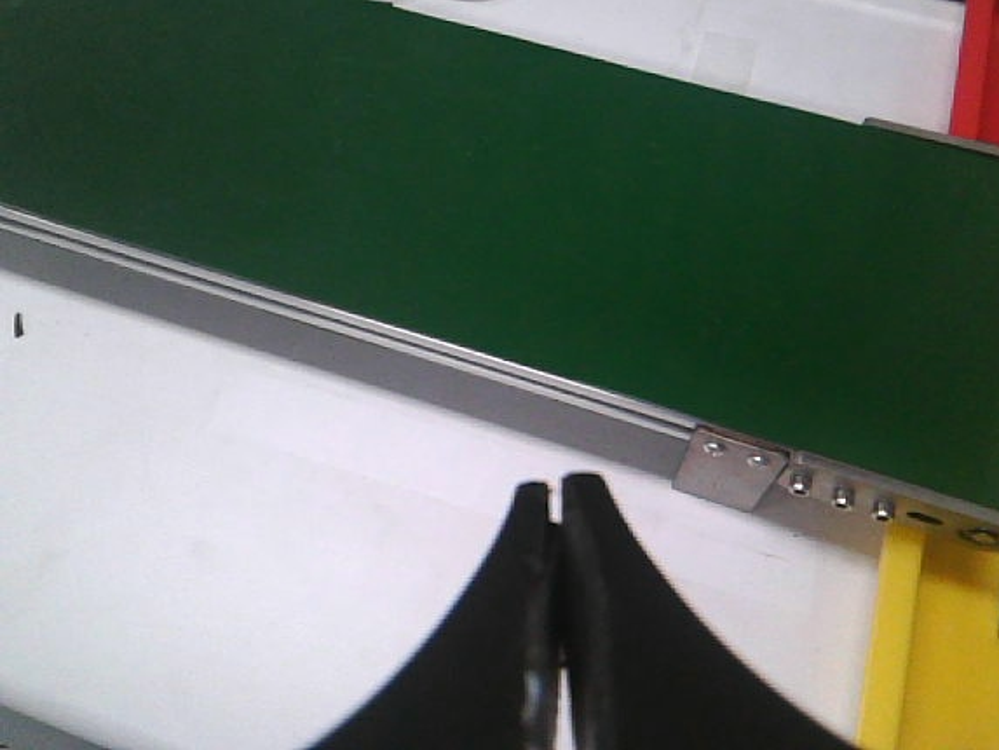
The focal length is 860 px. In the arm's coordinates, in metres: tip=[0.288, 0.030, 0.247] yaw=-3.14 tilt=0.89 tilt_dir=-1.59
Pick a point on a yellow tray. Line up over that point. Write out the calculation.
Yellow tray: pixel (947, 688)
Going straight down, the gripper lands at: (559, 722)
Offset right in the image ≈ 0.144 m
Offset up in the image ≈ 0.011 m
Image right, in the arm's axes = (cos(yaw), sin(yaw)) = (cos(-3.14), sin(-3.14)) = (-1.000, -0.002)
Image up, in the arm's axes = (-sin(yaw), cos(yaw)) = (0.002, -1.000)
Move = offset right × image right + offset up × image up = 0.144 × (-1.000, -0.002) + 0.011 × (0.002, -1.000) = (-0.144, -0.011) m
Target = tip + move = (0.288, 0.030) + (-0.144, -0.011) = (0.144, 0.019) m
Length of the move = √((-0.144)² + (-0.011)²) = 0.144 m
Lined up before moving (within 0.02 m)? 0.144 ≥ 0.02, so no
